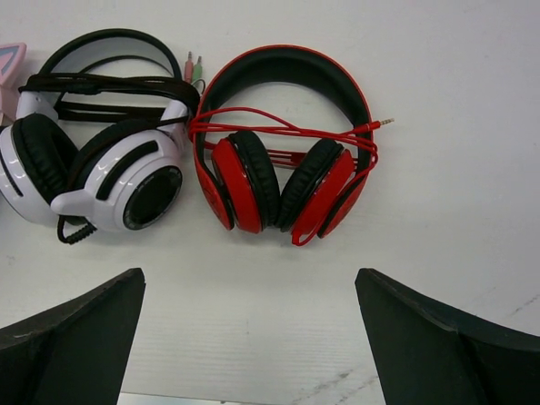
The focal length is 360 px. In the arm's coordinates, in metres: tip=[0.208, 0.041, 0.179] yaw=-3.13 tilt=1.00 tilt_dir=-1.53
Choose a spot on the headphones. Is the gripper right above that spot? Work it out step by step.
Headphones: pixel (116, 185)
Going straight down, the gripper lands at: (259, 277)
Error right in the image: about -0.102 m
Error up in the image: about 0.067 m
Image right, in the arm's axes = (cos(yaw), sin(yaw)) = (cos(-3.13), sin(-3.13)) = (-1.000, -0.012)
Image up, in the arm's axes = (-sin(yaw), cos(yaw)) = (0.012, -1.000)
Move = error right * image right + error up * image up = -0.102 * (-1.000, -0.012) + 0.067 * (0.012, -1.000) = (0.103, -0.066) m
Target = tip + move = (0.208, 0.041) + (0.103, -0.066) = (0.311, -0.025) m
Distance to move = sqrt(0.103^2 + (-0.066)^2) = 0.122 m
Lined up (within 0.02 m)? 0.122 >= 0.02, so no
